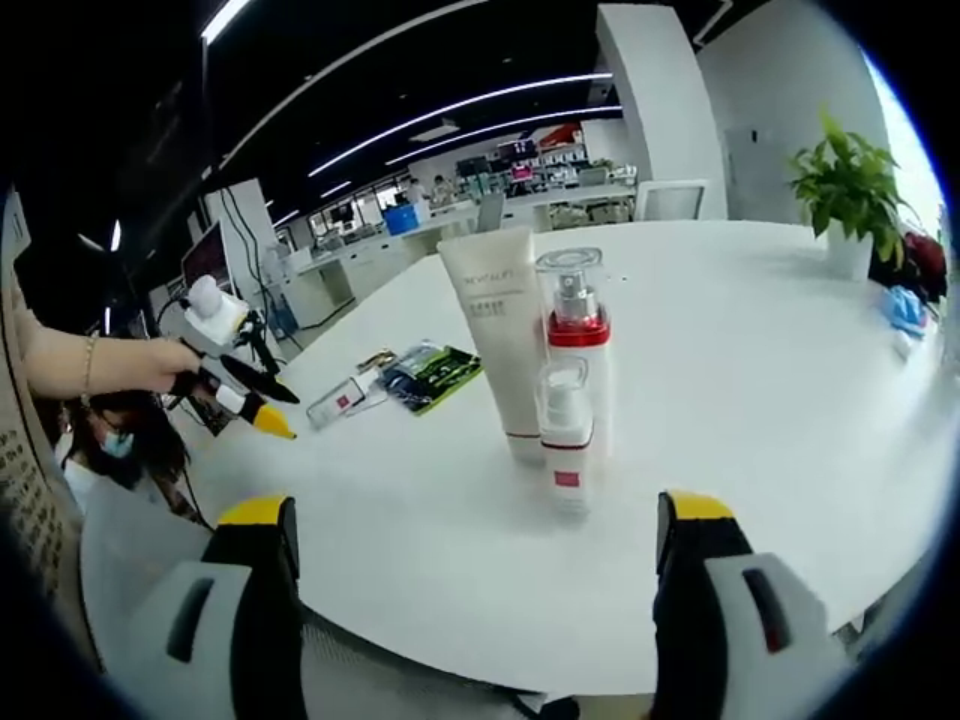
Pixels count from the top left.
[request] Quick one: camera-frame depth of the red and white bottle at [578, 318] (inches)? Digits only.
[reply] 6.7
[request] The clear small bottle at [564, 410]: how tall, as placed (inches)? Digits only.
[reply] 4.6
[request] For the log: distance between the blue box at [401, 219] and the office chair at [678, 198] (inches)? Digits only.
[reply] 92.8
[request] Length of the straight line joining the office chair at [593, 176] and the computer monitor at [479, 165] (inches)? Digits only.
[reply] 76.3
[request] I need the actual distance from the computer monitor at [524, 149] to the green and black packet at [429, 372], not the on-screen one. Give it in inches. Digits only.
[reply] 197.9
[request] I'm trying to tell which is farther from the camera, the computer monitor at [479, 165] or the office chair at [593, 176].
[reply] computer monitor
